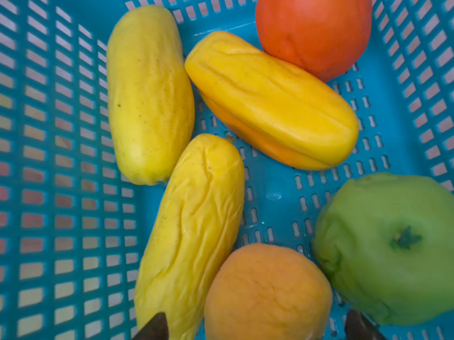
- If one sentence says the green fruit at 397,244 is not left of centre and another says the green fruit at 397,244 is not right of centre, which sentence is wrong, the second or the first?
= the second
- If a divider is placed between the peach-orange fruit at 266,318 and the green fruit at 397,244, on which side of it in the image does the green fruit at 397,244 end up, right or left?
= right
